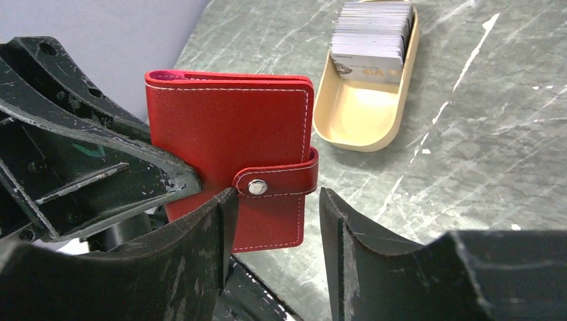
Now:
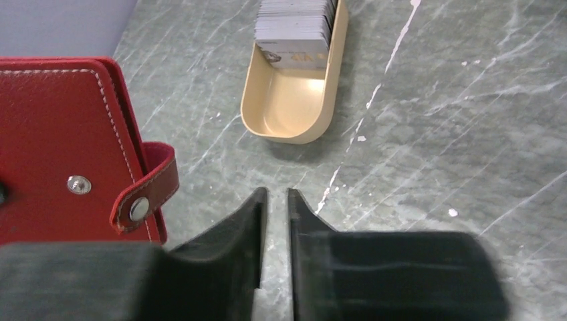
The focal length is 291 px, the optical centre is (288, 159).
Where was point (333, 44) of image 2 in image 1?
[408, 62]
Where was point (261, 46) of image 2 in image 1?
[334, 59]
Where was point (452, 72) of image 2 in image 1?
[522, 95]
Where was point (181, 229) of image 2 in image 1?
hidden
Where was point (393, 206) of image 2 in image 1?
[455, 216]
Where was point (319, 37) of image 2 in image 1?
[396, 56]
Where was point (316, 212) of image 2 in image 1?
[377, 216]
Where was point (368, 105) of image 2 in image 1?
[434, 121]
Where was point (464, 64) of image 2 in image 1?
[535, 88]
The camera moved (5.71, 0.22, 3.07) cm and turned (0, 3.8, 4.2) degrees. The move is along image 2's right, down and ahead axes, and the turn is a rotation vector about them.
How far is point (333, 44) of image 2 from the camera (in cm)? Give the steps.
In image 1: (408, 62)
Lens distortion: small
With the camera's turn undone = (408, 62) rotated by (0, -3.8, -4.2) degrees = (379, 57)
Parallax in x = 379 − 333 = 46 px
Pixels from centre = 379 − 288 = 91 px
Depth = (focal length × move right − pixels from centre × move ahead) ÷ parallax = (291 × 5.71 − 91 × 3.07) ÷ 46 = (1661.61 − 279.37) ÷ 46 = 1382.24 ÷ 46 = 30.0 cm
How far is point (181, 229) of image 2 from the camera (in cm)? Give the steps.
In image 1: hidden, so can't triangulate
Depth by eye ≈ 40.4 cm
